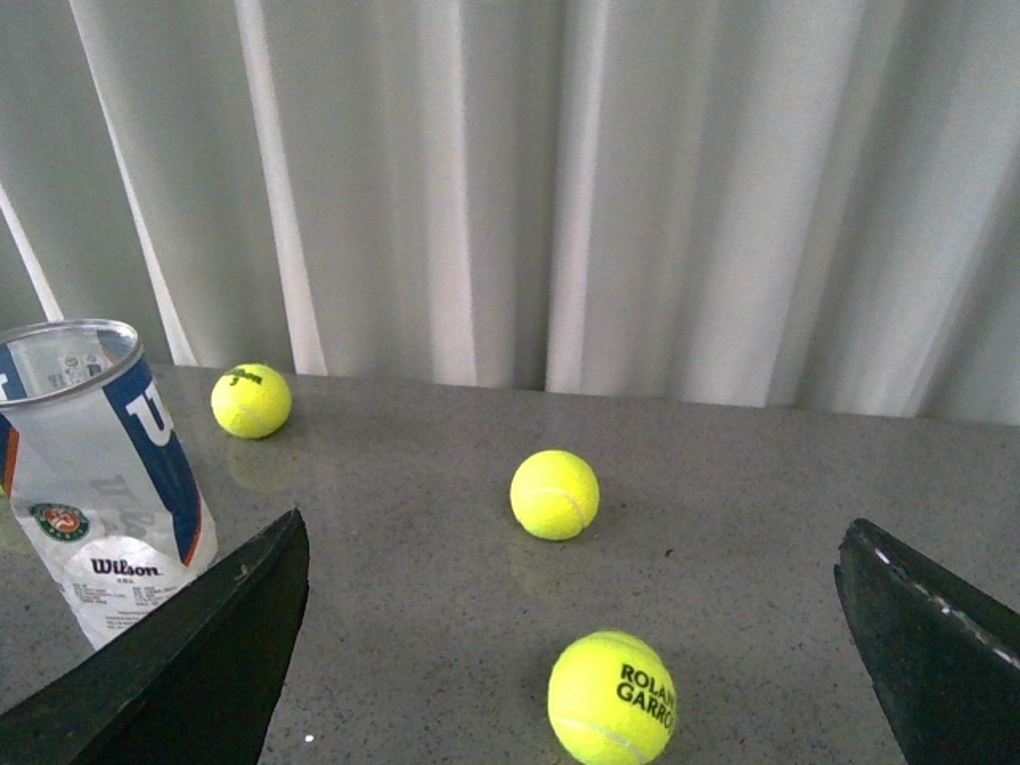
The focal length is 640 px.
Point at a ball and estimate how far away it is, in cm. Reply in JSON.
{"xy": [611, 684], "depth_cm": 31.8}
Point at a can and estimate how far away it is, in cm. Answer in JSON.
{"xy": [107, 502], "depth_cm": 30.1}
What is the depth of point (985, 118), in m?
0.52
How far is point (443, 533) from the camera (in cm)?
50.1
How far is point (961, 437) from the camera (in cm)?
63.4
